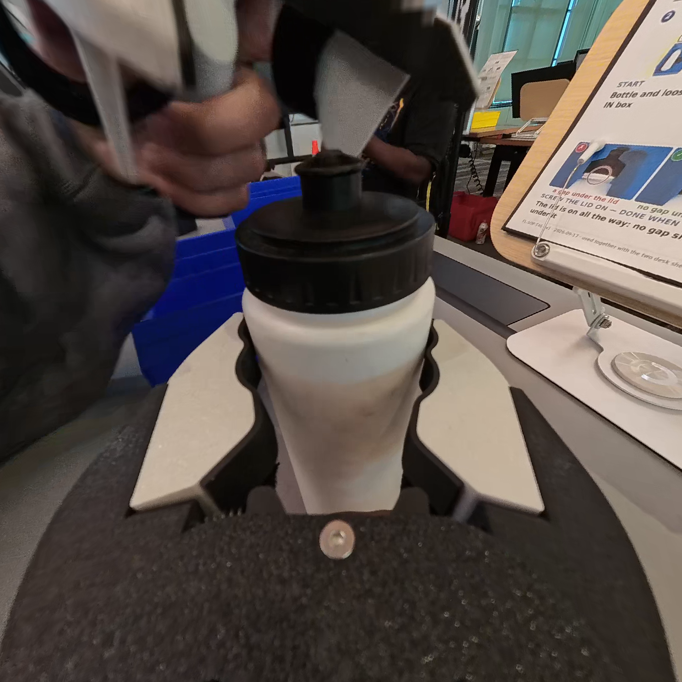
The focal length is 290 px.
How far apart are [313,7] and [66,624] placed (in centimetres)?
17.2

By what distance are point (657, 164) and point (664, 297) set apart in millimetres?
101

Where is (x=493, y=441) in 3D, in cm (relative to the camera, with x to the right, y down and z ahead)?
(3.8, 2.5, 7.1)

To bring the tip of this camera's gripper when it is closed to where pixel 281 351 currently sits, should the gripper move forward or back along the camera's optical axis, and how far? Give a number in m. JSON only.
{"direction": "back", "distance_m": 0.052}

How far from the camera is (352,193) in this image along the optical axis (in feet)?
0.273

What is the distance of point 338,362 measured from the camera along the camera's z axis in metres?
0.088

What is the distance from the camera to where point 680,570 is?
0.177 meters

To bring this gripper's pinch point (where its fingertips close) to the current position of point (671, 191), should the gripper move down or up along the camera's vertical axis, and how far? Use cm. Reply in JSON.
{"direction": "up", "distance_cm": 9.2}

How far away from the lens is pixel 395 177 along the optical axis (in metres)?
1.039

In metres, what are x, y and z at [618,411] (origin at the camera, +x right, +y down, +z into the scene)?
(0.256, 0.065, 0.264)

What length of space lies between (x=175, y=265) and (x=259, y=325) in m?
0.403

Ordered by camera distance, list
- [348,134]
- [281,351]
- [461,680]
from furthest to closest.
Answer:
[348,134], [281,351], [461,680]

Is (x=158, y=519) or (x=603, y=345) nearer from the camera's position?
(x=158, y=519)

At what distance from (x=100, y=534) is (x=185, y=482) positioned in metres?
0.015

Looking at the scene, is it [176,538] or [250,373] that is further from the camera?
[250,373]

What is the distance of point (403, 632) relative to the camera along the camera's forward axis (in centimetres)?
4.0

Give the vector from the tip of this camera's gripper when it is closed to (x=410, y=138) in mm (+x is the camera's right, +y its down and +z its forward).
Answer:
(245, -706, 869)

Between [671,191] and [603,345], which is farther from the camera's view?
[603,345]

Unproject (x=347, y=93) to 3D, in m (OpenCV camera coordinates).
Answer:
(0.003, -0.105, 0.122)

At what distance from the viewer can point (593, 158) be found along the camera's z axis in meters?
0.232

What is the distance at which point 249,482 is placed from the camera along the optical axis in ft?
0.229

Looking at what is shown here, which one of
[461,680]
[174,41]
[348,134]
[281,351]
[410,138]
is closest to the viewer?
[461,680]

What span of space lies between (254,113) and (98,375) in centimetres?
25.9

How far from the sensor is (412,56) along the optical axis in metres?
0.100

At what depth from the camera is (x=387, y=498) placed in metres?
0.151

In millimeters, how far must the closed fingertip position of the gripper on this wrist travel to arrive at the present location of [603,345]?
352

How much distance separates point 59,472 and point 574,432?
0.454 meters
